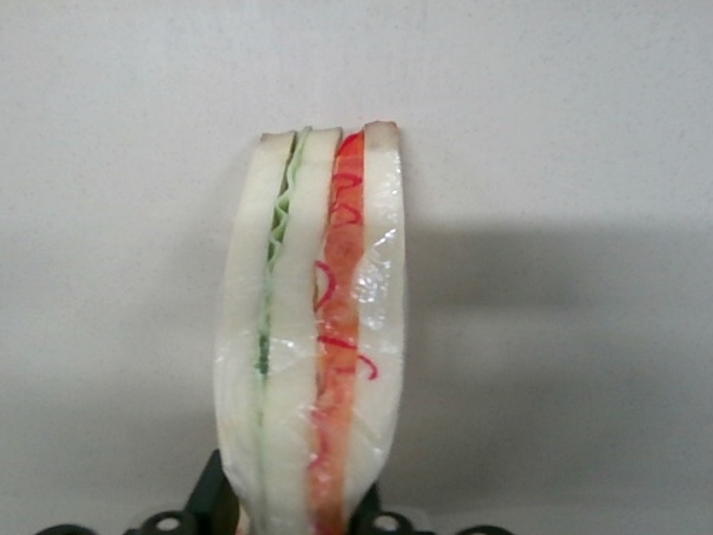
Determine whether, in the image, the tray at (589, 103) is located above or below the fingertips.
above
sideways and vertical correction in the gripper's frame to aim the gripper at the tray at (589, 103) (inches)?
right 3.8 in / up 4.5 in
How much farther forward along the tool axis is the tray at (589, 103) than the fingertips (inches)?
1.5 in
